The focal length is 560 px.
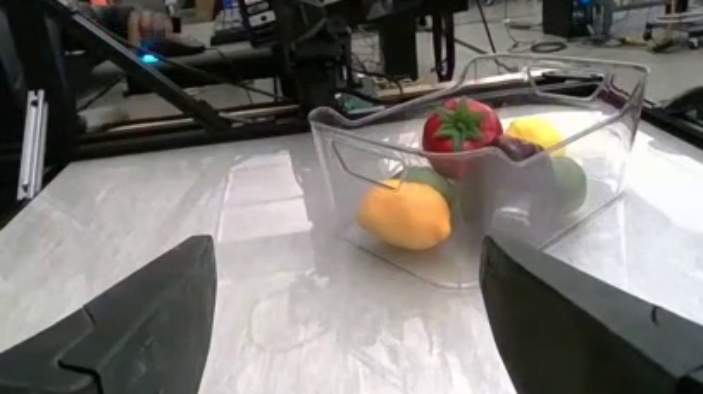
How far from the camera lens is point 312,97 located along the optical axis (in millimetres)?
745

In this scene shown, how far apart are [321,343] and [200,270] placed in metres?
0.28

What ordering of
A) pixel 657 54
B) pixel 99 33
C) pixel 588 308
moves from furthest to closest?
pixel 657 54 → pixel 99 33 → pixel 588 308

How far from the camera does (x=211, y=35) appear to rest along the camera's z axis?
45.08 inches

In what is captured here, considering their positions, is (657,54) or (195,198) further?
(657,54)

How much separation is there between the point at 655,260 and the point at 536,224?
80 millimetres

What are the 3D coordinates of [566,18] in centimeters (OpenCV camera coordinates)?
(183.8, -155.3, 499.1)

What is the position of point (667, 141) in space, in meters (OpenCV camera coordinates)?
(0.321, -0.057, 0.607)

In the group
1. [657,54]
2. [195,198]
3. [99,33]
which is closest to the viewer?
[195,198]

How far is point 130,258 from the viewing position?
46.3cm

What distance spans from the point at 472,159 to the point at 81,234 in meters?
0.37

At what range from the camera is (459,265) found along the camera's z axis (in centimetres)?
41.5

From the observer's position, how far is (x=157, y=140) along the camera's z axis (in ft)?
2.32

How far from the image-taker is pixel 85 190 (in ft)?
2.00

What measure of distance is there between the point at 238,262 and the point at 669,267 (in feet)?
1.01

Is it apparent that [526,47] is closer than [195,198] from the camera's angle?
No

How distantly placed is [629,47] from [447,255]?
4.70 meters

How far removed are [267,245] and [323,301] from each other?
0.10 meters

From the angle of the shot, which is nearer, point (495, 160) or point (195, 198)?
point (495, 160)

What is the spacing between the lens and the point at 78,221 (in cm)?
53.6

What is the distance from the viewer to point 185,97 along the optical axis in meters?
0.69

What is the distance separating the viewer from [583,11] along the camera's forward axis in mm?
4898

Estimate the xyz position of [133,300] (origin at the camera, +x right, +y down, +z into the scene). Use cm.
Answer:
(-3.0, 1.4, 7.6)
